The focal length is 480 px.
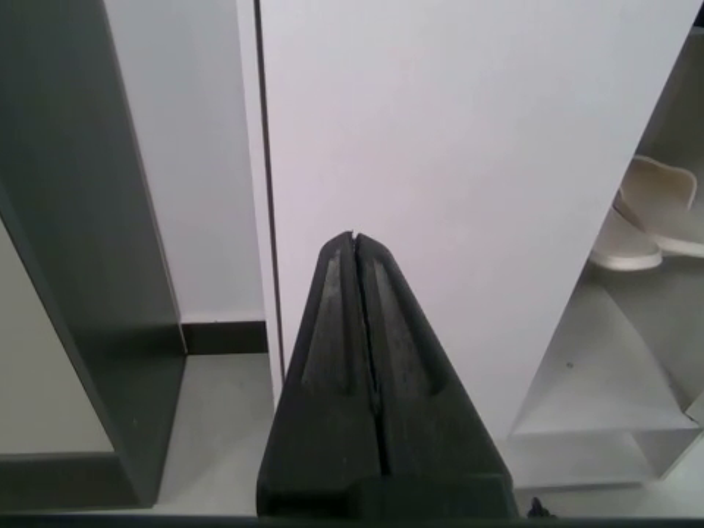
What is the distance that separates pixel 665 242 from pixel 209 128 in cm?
48.4

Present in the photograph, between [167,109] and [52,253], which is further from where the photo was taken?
[167,109]

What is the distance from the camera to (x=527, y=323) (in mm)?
426

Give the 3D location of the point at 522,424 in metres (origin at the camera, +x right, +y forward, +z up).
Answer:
(0.191, 0.566, -0.182)

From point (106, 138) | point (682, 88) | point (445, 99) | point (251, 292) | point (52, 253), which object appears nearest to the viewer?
point (445, 99)

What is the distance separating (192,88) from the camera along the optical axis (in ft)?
1.756

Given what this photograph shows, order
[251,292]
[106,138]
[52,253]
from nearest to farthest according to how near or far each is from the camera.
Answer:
1. [52,253]
2. [106,138]
3. [251,292]

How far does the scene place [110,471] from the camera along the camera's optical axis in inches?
21.34

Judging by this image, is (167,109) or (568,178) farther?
(167,109)

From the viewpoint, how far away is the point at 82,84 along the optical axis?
0.419 meters

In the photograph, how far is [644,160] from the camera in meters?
0.536

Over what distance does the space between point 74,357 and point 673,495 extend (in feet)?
2.402

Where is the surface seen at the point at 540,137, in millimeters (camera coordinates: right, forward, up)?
(119, 322, 81)

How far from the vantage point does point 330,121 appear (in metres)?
0.302

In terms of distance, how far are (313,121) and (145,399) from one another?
1.436 feet

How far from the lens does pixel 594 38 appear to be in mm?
288

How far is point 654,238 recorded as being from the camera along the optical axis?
0.474 metres

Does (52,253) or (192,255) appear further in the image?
(192,255)

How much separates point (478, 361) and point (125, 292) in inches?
14.64

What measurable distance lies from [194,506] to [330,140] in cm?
53.7

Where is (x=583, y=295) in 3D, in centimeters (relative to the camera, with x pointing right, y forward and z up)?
(32.4, 71.5, -4.4)

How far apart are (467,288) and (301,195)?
0.155 metres

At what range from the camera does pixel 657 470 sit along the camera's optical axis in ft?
2.096
